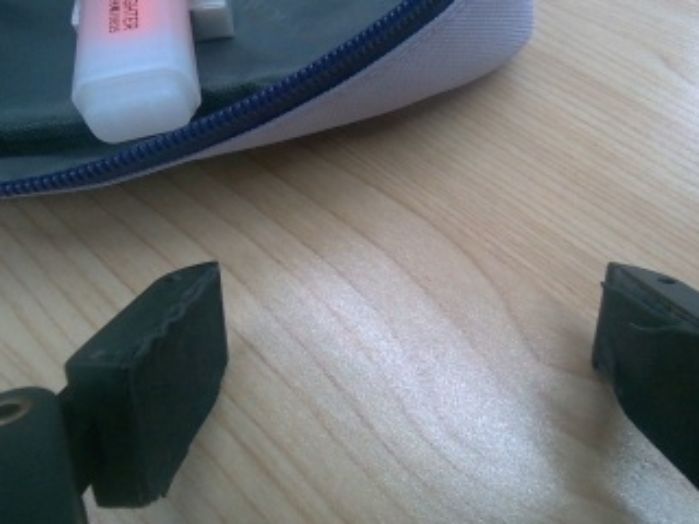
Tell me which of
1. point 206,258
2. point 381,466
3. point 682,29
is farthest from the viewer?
point 682,29

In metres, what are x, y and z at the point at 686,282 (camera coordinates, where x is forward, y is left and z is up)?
(0.107, -0.079, -0.005)

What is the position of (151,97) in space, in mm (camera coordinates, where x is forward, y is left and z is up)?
(99, 40, 34)

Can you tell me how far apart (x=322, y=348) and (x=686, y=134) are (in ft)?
0.386

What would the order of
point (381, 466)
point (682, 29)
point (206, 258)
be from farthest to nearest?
1. point (682, 29)
2. point (206, 258)
3. point (381, 466)

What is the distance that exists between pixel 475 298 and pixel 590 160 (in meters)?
0.054

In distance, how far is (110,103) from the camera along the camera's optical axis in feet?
0.322

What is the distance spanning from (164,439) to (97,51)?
0.084m

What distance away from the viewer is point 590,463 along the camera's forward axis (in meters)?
0.090

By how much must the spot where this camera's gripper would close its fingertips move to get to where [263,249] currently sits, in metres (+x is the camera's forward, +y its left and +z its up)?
(0.004, 0.034, 0.009)

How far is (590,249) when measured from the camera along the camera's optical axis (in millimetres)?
112

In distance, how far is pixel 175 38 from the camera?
0.108 m

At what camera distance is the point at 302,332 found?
0.345 ft

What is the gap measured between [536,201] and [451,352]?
0.047 metres

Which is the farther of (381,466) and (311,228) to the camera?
(311,228)

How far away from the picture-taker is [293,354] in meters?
0.103

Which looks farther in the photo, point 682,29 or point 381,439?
point 682,29

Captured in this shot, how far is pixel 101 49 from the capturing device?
103 millimetres

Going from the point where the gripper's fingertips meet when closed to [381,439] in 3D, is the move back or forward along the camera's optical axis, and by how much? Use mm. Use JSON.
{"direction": "back", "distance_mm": 18}

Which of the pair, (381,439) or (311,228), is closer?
(381,439)

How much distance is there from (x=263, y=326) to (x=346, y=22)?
0.310ft

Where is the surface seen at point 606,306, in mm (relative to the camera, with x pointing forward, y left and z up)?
(84, -46, -8)

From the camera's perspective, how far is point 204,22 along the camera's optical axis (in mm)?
139

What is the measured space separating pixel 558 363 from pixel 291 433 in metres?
0.058

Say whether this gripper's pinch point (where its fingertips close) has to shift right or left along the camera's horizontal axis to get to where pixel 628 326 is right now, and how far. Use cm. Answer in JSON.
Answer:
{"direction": "right", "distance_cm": 3.3}

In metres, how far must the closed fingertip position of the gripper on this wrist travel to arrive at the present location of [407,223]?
0.017

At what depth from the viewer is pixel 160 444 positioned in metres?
0.062
